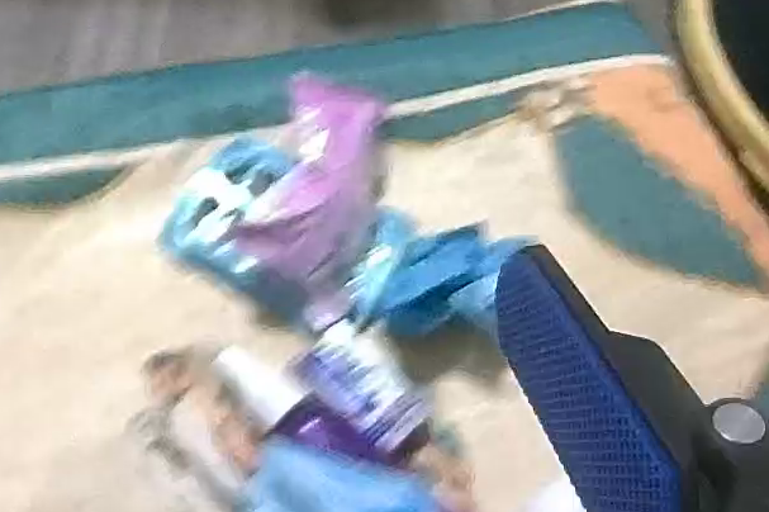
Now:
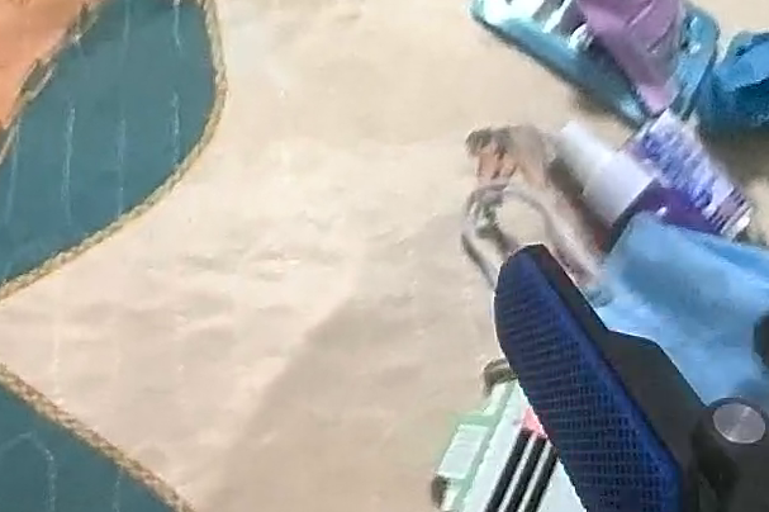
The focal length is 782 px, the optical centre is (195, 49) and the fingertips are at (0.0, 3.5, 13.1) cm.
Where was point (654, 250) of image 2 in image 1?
[287, 469]
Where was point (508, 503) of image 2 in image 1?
out of view
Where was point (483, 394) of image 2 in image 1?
out of view
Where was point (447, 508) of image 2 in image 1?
out of view
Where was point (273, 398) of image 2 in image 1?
out of view
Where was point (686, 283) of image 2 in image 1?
[307, 502]
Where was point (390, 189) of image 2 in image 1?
[77, 409]
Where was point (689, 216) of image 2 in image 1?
[340, 429]
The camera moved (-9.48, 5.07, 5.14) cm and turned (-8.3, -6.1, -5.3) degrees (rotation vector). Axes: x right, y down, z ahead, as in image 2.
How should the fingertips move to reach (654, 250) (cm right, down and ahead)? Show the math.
In image 1: (287, 469)
Lens distortion: too large to triangulate
Estimated depth: about 20.2 cm
Right of the camera: about 13.9 cm
Down from the camera: about 6.1 cm
From the fingertips = (right, down, depth) - fingertips = (13.9, 6.1, 20.2) - (0.0, 3.5, 13.1) = (13.9, 2.6, 7.1) cm
Would closing now pinch that exact spot? no
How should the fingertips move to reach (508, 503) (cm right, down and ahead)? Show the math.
In image 1: out of view, so can't triangulate
Estimated depth: about 17.5 cm
Right of the camera: about 8.6 cm
Down from the camera: about 12.4 cm
From the fingertips = (right, down, depth) - fingertips = (8.6, 12.4, 17.5) - (0.0, 3.5, 13.1) = (8.6, 8.9, 4.4) cm
Would closing now pinch that exact spot? no
